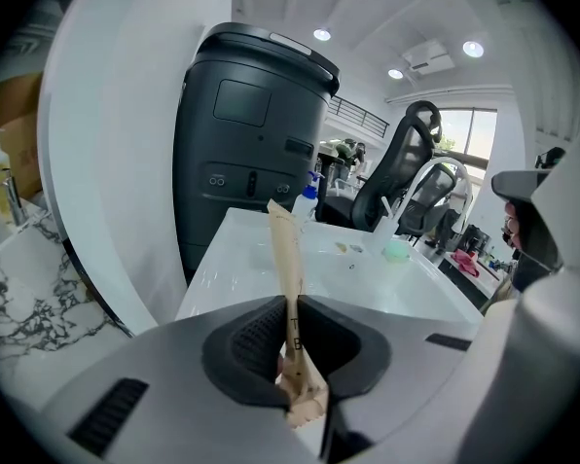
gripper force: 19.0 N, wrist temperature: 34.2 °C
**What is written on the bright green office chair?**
The office chair is black, not bright green.

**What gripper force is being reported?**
19.0 N

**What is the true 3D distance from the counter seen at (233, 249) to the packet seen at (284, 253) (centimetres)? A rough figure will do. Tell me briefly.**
~17 cm

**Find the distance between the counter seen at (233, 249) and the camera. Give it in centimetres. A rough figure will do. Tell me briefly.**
Roughly 26 cm.

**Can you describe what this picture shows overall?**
A gripper in the foreground is holding a crumpled, tan paper-like item above a glossy white surface. Behind it are a large dark appliance-like object, a bottle with a blue pump top and a dark office chair. The room has white walls, round ceiling lights and a bright window.

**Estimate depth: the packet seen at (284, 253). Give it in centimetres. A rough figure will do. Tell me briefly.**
11 cm, roughly.

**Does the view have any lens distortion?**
Yes, it has a wide fisheye look with curved lines and dark corners.

